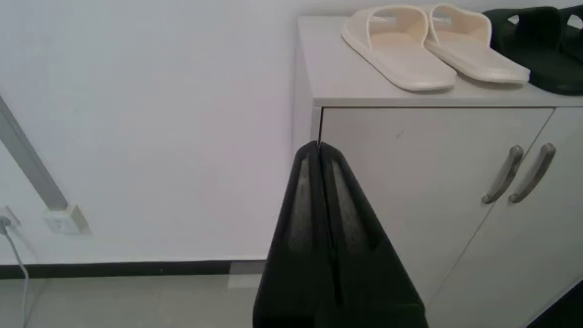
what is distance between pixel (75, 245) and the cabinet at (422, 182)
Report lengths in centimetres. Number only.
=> 83.0
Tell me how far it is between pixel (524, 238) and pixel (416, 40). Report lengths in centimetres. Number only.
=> 32.7
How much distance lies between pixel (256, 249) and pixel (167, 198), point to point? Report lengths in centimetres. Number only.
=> 27.2
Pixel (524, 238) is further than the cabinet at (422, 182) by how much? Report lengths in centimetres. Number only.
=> 9.3
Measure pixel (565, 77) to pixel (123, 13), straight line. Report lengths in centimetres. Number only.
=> 56.9
